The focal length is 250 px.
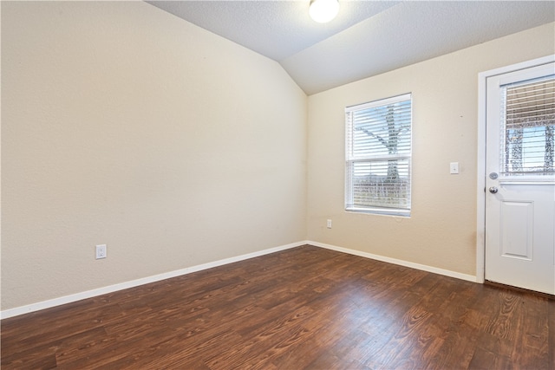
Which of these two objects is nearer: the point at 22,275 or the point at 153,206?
the point at 22,275

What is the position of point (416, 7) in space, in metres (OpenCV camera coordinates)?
(1.25, -1.59, 2.27)

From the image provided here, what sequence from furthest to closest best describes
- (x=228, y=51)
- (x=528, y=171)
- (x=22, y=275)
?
1. (x=228, y=51)
2. (x=528, y=171)
3. (x=22, y=275)

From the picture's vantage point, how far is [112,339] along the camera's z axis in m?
1.52

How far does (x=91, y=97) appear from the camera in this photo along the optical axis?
6.74 feet

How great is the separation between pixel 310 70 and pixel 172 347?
10.8ft

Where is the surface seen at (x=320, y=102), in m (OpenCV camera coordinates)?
(0.63, -1.22, 3.73)

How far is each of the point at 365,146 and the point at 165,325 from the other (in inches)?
114

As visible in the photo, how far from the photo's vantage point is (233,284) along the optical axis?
2.34 meters

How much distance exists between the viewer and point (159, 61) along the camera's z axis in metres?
2.41

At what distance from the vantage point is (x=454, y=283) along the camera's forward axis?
2.36 meters

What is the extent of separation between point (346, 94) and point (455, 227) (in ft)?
6.77

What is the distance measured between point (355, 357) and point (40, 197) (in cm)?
237

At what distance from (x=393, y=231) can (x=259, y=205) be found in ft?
5.39

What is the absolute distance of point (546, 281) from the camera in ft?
6.89

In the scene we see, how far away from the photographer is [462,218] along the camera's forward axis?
2500 millimetres

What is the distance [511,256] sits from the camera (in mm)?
2268

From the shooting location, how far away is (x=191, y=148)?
2639 mm

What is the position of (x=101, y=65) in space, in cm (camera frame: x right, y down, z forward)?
(-146, -99, 210)

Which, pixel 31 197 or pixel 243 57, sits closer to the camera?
pixel 31 197

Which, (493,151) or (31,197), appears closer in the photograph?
(31,197)

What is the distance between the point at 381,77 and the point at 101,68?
2.91 meters

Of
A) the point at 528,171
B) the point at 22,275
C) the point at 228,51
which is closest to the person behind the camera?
the point at 22,275
